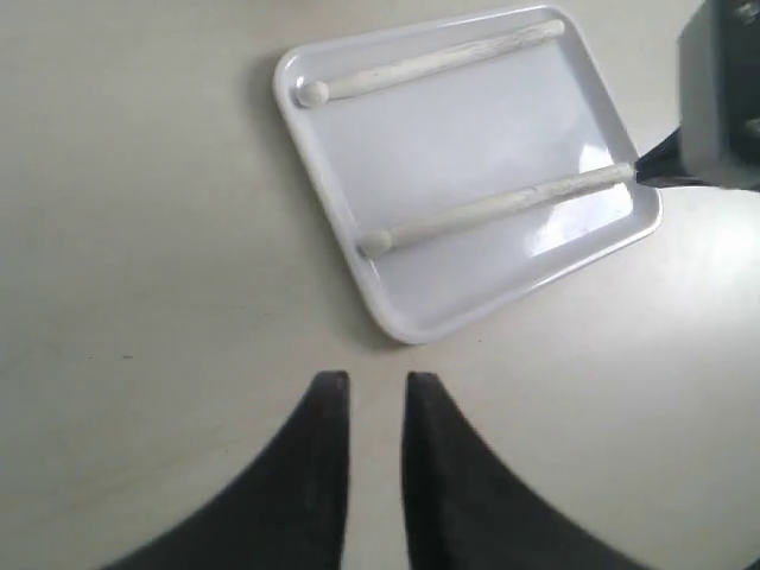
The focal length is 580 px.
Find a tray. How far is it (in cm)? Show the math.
Position in the image: (394, 154)
Opposite edges: (404, 28), (533, 290)
Apparent span = sqrt((533 - 404)^2 + (290 - 28)^2) = 292 px
Physical span ≈ 19.6 cm
Depth = focal length * physical span / apparent span = 580 * 19.6 / 292 = 38.9 cm
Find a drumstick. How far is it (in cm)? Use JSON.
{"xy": [312, 94], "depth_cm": 35.2}
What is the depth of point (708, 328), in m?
0.446
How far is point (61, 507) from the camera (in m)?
0.262
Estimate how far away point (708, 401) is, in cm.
42.8
